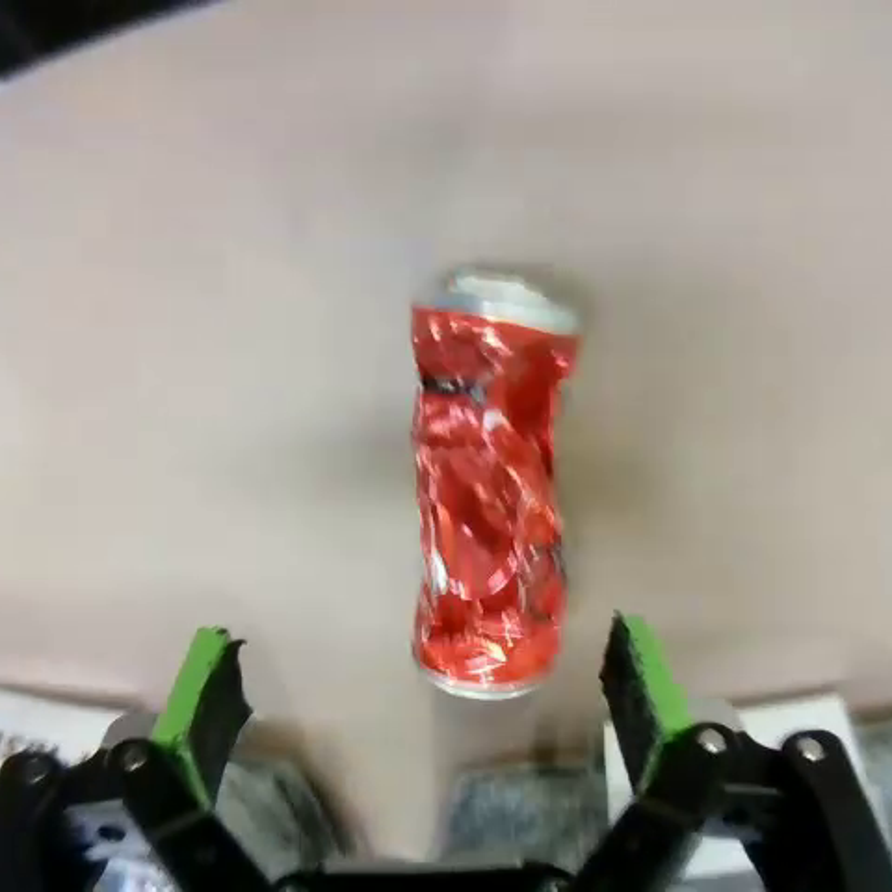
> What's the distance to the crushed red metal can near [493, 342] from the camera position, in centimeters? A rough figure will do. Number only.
18
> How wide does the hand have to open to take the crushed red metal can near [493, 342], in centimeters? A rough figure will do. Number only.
4
